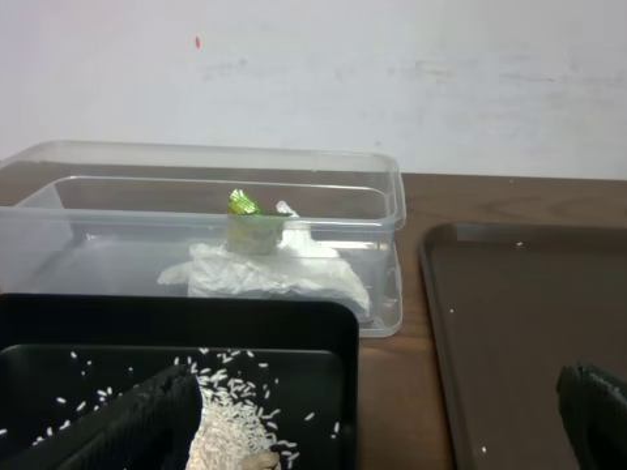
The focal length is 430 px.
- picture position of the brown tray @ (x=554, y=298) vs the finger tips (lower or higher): higher
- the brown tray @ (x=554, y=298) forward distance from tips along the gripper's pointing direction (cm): 25
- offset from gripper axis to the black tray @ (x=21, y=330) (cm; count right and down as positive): -26, 12
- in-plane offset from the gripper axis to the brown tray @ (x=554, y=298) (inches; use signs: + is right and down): 6, 6
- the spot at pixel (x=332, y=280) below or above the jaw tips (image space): above
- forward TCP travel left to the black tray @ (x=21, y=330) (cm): 17
